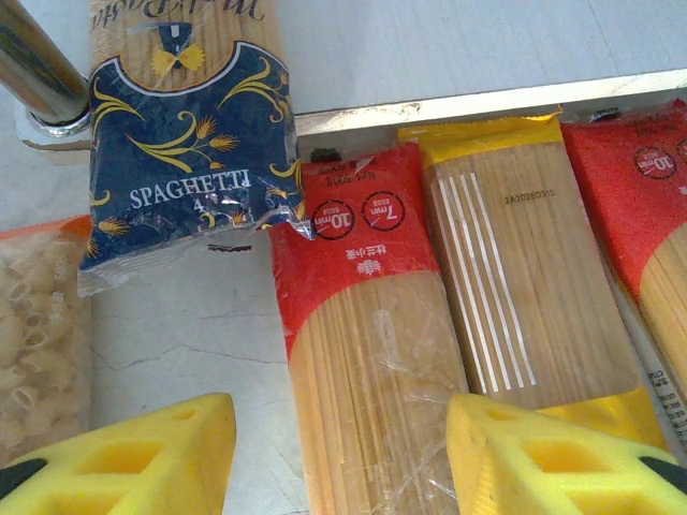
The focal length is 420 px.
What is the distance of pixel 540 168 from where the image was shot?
0.220m

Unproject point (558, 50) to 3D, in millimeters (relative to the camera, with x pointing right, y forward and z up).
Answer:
(104, 196, 98)

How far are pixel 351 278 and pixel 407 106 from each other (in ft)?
0.267

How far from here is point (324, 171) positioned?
0.707 feet

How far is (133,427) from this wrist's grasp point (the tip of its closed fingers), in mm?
42

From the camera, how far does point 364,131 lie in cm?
21.9

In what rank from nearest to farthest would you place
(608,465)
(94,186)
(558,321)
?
(608,465) < (94,186) < (558,321)

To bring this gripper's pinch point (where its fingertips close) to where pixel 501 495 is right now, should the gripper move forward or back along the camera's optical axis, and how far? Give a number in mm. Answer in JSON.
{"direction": "back", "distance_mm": 28}

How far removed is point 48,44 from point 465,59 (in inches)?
6.60

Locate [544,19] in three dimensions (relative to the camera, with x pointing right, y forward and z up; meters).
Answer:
(0.100, 0.201, 0.115)

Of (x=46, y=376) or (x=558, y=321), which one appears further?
(x=558, y=321)

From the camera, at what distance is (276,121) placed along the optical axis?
0.496ft

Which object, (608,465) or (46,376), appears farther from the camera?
(46,376)

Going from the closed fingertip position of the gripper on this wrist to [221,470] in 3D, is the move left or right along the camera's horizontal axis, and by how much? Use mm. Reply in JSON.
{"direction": "left", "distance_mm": 24}

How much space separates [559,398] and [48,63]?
0.244 metres

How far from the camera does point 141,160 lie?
0.463ft

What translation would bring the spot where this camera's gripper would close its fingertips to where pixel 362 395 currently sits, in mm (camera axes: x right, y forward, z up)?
(10, 92, -25)

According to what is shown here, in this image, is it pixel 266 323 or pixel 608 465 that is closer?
pixel 608 465

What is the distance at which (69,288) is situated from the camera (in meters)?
0.192

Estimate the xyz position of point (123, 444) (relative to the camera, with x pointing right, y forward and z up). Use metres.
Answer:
(-0.036, 0.070, -0.031)

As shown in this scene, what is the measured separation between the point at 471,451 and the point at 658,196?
0.211 metres

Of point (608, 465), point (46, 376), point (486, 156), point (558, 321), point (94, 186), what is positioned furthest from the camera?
point (486, 156)

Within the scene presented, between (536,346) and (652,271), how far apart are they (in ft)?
0.246

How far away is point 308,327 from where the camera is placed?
0.197 m

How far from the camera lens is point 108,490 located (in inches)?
2.24

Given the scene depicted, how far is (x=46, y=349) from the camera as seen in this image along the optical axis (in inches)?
6.94

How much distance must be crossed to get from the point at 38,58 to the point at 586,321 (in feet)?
0.822
